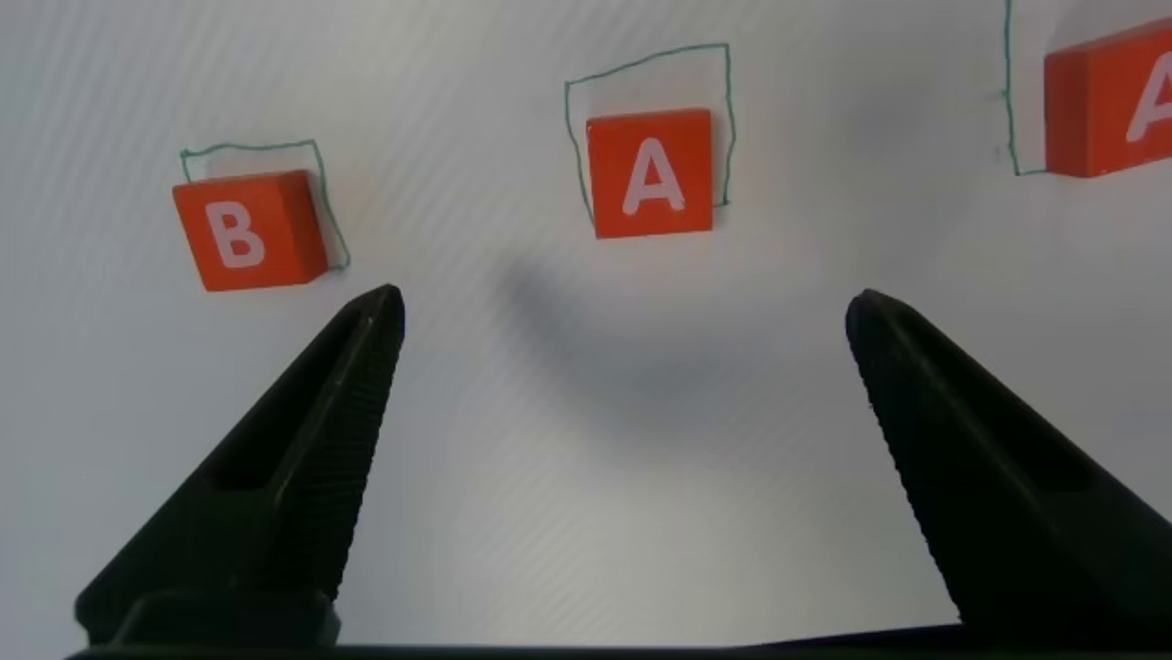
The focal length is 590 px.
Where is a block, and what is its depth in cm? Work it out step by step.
Location: (652, 145)
Endpoints: (592, 178), (713, 168)
Size in pixels = √((713 − 592)² + (178 − 168)²) = 121 px
Actual size ≈ 2.9 cm
Distance = focal length × actual size / size in pixels = 590 × 2.9 / 121 = 14.1 cm
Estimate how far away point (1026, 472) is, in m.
0.08
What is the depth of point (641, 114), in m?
0.15
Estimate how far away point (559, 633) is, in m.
0.22
